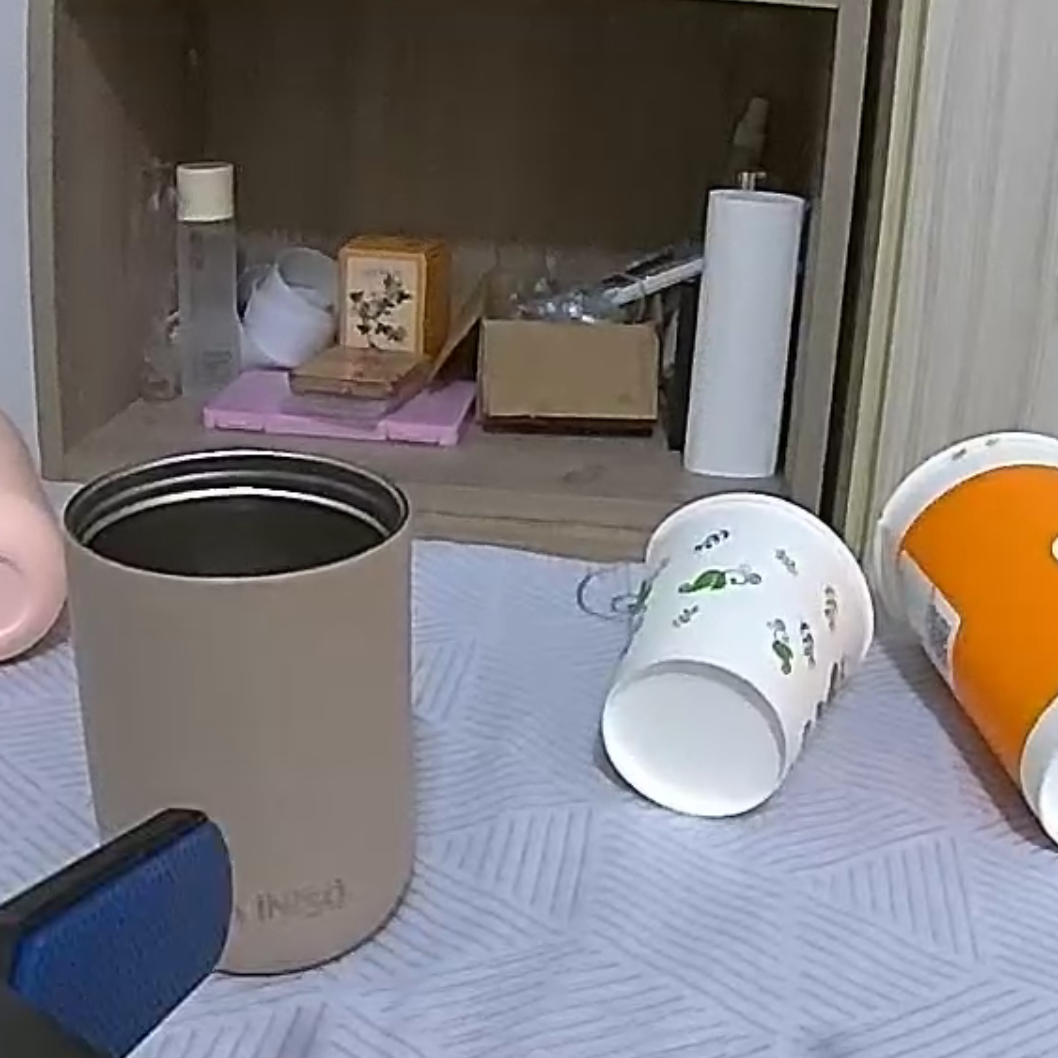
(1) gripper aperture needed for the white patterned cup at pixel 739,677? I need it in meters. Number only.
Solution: 0.061
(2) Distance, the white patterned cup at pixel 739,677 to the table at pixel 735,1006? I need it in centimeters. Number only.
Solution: 8.9
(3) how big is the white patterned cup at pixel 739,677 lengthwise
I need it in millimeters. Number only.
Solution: 98
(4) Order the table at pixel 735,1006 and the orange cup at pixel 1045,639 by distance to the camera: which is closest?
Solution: table
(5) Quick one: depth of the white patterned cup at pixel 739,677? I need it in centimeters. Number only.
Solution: 36.2
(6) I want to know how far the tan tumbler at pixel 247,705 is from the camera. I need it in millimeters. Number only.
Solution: 267
